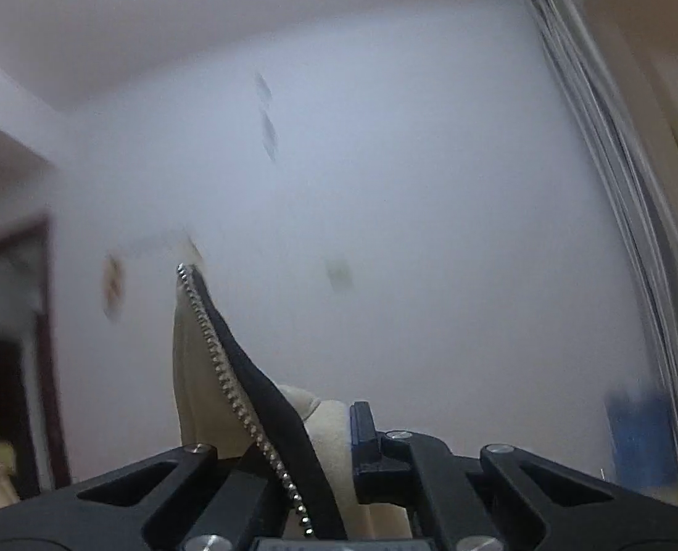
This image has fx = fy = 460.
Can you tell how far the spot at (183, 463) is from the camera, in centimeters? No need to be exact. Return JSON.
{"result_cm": 8}
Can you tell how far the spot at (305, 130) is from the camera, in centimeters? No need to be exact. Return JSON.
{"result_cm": 204}
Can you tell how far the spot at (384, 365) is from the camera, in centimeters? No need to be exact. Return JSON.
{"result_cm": 168}
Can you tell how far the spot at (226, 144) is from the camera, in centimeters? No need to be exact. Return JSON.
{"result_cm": 209}
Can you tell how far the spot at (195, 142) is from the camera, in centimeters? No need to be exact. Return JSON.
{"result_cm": 213}
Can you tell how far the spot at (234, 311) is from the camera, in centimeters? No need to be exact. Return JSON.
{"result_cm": 185}
